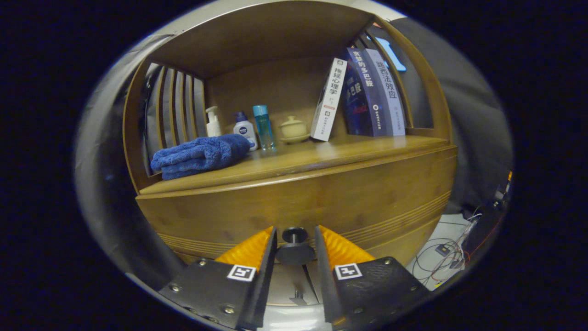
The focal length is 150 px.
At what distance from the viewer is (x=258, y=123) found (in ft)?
1.251

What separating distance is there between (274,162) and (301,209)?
0.072 m

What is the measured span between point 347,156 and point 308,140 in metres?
0.260

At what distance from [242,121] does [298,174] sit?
0.349 metres

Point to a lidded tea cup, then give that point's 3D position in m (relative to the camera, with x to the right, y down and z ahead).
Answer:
[294,128], at (-0.009, -0.122, 0.363)

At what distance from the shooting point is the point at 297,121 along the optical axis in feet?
1.186

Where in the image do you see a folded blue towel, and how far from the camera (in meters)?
(200,155), 0.191 meters

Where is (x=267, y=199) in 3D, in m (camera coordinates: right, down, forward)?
(-0.028, 0.030, 0.137)

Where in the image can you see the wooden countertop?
(349, 149)

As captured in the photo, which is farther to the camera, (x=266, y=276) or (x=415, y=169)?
(x=415, y=169)

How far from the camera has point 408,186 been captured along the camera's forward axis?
14.1 cm

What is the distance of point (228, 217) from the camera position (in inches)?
5.59

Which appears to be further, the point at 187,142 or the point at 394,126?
the point at 394,126

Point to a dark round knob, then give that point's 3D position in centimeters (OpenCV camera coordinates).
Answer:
(294, 235), at (-0.3, 7.4, 14.0)

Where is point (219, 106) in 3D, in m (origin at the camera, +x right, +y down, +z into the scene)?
(-0.275, -0.264, 0.434)

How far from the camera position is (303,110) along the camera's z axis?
45.2 centimetres

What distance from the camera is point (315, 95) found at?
17.24 inches

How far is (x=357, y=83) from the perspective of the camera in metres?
0.262

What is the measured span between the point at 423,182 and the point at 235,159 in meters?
0.285

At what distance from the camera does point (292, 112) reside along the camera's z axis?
0.453 meters
